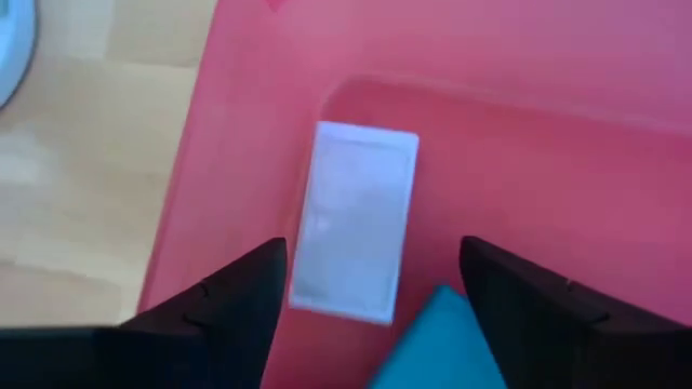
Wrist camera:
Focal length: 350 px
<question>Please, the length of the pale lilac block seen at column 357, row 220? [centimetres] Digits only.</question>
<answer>6.3</answer>
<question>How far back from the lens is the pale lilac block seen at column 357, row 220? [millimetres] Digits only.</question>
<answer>116</answer>
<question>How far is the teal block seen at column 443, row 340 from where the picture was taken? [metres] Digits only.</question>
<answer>0.109</answer>
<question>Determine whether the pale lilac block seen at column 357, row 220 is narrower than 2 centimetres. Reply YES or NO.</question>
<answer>NO</answer>
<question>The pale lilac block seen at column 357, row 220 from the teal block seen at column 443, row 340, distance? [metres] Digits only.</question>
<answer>0.046</answer>
